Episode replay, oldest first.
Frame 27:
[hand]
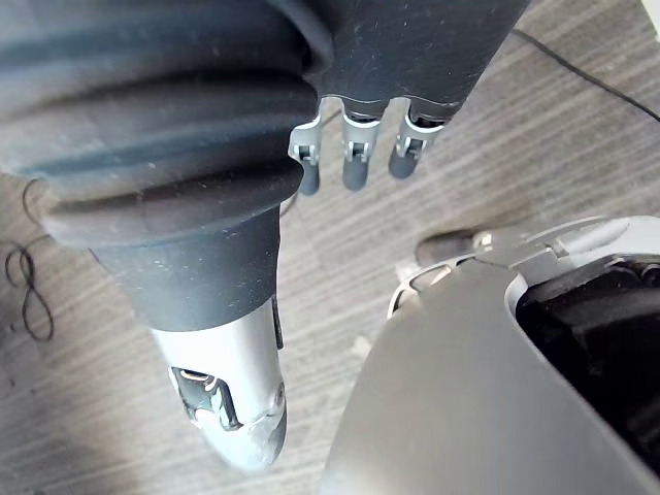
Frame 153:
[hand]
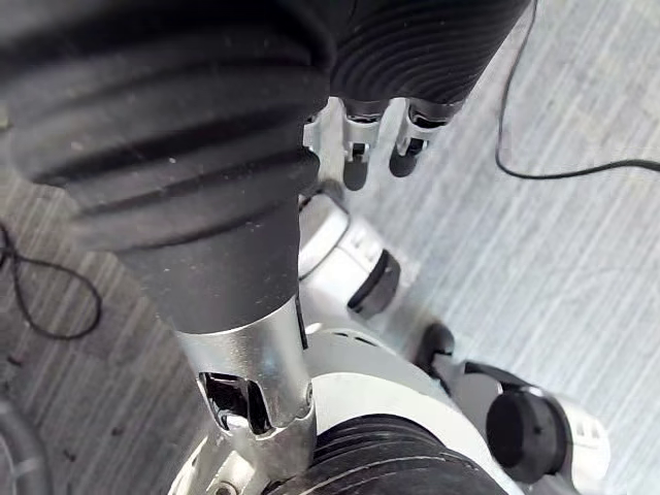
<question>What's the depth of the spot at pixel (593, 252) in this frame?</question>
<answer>0.701 m</answer>
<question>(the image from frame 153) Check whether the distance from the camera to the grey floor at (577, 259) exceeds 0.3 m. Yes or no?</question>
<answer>yes</answer>
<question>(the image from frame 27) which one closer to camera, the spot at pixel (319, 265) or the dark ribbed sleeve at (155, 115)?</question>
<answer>the dark ribbed sleeve at (155, 115)</answer>
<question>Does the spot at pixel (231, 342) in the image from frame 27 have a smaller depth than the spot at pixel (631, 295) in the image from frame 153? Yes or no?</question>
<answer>yes</answer>
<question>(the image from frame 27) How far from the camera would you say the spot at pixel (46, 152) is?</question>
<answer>0.039 m</answer>
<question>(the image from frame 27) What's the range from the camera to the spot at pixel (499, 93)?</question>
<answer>0.547 m</answer>
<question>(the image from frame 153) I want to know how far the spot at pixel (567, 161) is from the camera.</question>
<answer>0.666 m</answer>
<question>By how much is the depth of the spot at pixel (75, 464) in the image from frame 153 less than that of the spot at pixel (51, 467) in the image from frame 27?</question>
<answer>0.496 m</answer>
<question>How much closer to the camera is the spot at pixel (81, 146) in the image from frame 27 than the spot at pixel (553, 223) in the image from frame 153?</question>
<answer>0.638 m</answer>
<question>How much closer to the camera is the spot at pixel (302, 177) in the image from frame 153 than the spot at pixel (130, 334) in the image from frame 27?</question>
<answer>0.838 m</answer>
